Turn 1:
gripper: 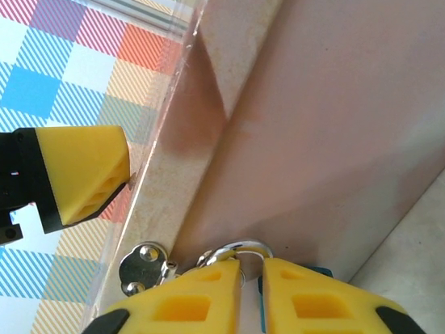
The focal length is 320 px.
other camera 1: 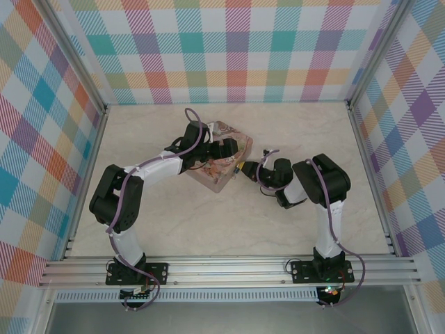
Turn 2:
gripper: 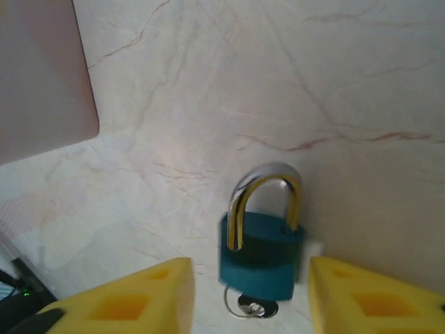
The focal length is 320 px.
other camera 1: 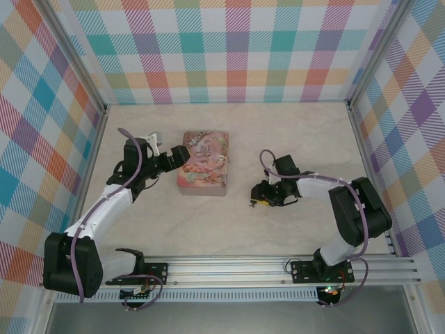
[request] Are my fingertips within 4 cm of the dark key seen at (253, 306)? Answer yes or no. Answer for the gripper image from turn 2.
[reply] yes
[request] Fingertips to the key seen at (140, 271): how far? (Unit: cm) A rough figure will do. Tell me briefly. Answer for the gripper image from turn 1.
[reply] Looks like 3 cm.
